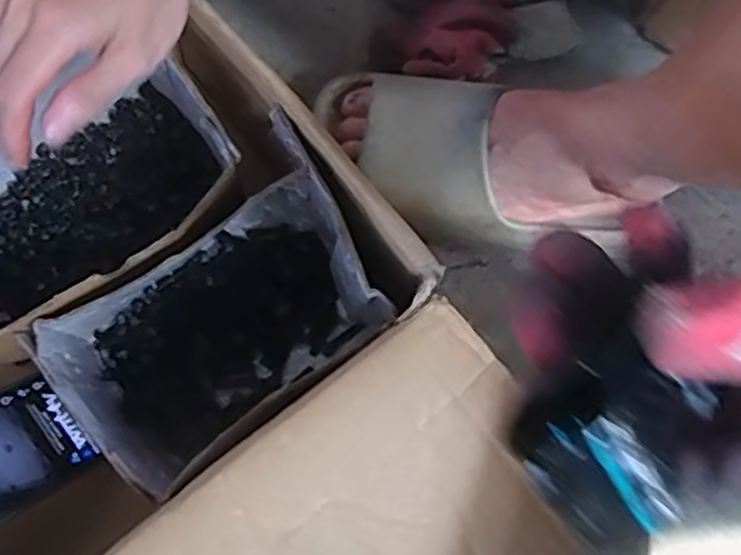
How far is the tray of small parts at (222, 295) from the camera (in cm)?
45.2
